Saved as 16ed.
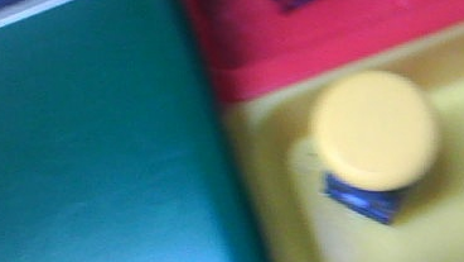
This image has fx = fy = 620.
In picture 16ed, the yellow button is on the right.
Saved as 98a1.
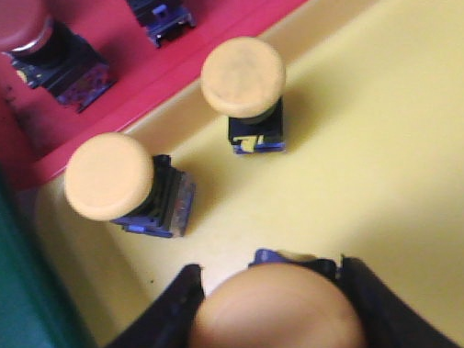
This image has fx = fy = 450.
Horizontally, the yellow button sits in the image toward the left.
